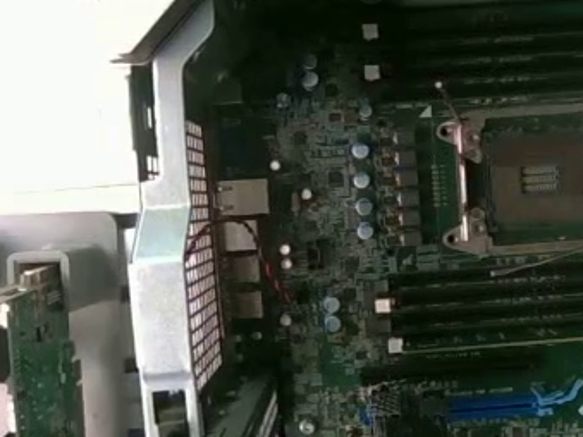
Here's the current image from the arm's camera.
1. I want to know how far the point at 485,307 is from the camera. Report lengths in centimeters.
The z-distance from the camera to the point at 485,307 is 34.0 centimeters.
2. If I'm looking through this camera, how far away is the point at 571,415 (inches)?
The z-distance from the camera to the point at 571,415 is 13.4 inches.
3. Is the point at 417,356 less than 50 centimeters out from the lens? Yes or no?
yes
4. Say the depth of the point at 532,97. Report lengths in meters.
The distance from the camera to the point at 532,97 is 0.336 meters.
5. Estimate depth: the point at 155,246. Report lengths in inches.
The camera is separated from the point at 155,246 by 8.3 inches.
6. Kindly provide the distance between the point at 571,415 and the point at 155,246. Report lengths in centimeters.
Measured in 3D, the distance from the point at 571,415 to the point at 155,246 is 24.8 centimeters.
